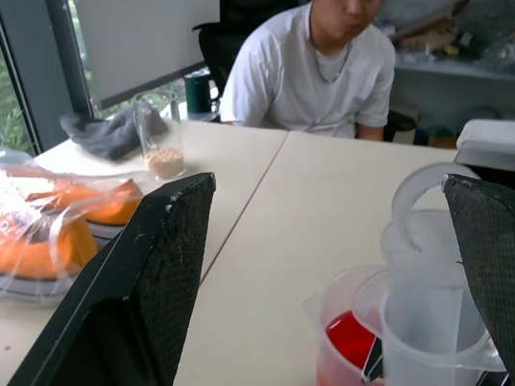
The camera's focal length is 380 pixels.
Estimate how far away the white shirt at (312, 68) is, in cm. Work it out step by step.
True span: about 41.1 cm
Edge pixels: (236, 59), (393, 78)
Span in the image = sqrt((393 - 236)^2 + (78 - 59)^2) = 158 px
Distance from the camera = focal length * true span / span in the image = 380 * 41.1 / 158 = 98.8 cm
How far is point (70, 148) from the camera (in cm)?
63.7
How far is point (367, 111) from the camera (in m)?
1.001
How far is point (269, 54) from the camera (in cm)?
93.3
